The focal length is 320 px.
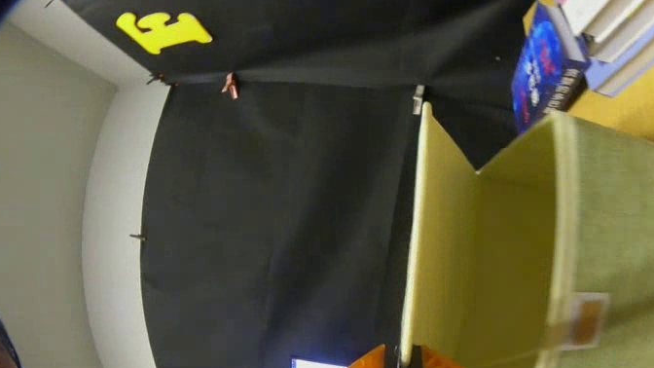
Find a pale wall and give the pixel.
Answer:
(28, 194)

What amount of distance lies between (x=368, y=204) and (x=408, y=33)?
597mm

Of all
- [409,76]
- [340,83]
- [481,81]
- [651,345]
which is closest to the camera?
[651,345]

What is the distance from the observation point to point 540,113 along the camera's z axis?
1.301 ft

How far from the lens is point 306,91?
42.44 inches

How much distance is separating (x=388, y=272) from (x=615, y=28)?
0.921 m

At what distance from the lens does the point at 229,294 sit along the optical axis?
1092 millimetres

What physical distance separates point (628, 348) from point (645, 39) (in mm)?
322

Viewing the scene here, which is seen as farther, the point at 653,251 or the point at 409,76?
the point at 409,76

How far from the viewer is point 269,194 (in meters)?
1.078

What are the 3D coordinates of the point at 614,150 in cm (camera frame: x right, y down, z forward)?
(17.4, -3.1, 13.9)

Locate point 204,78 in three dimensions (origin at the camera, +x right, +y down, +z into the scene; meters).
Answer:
(-0.523, -0.494, 1.183)

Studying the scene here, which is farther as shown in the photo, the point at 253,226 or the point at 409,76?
the point at 253,226

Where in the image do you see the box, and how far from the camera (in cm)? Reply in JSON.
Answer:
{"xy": [632, 272], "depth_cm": 11.9}

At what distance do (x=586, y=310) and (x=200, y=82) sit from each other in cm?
143.5

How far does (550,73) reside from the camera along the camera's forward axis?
1.087ft

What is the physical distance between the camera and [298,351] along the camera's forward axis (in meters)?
1.004

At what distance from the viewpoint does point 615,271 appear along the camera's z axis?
0.399ft

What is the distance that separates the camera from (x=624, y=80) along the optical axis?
0.225m
